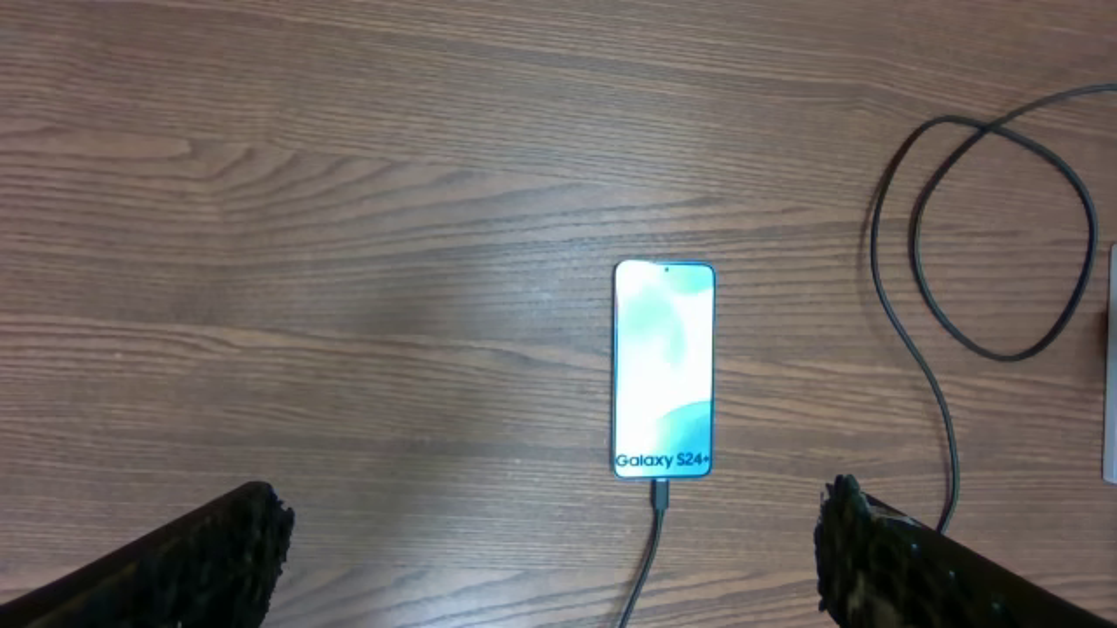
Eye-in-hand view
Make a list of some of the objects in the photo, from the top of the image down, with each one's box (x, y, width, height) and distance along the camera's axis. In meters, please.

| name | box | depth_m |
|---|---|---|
| smartphone | [613, 260, 103, 218] | 0.415 |
| black cable | [618, 480, 50, 148] | 0.417 |

